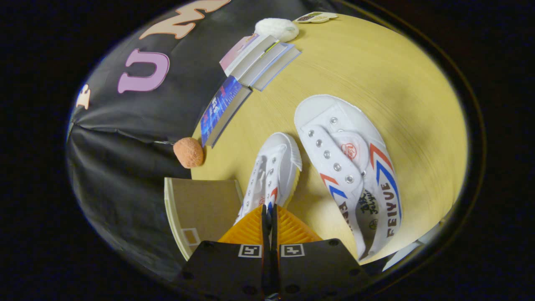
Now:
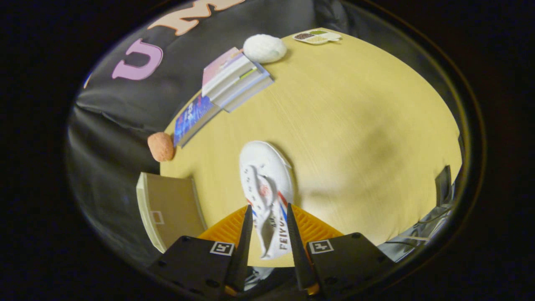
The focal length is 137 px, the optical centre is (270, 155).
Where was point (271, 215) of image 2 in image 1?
[368, 191]
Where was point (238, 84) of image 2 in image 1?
[264, 58]
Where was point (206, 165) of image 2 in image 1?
[246, 155]
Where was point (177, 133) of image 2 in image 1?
[204, 132]
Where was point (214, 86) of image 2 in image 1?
[239, 64]
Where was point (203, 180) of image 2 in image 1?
[246, 177]
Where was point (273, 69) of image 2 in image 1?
[294, 44]
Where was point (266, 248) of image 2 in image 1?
[363, 245]
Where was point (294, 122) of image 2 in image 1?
[345, 77]
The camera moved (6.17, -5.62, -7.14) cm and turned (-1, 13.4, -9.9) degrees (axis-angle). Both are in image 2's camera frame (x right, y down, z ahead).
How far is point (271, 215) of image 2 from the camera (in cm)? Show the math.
Same point in image 1: (368, 191)
Lens distortion: too large to triangulate
Depth ≈ 20.0 cm
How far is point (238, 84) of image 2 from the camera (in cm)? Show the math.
Same point in image 1: (264, 58)
Lens distortion: too large to triangulate
Depth ≈ 30.9 cm
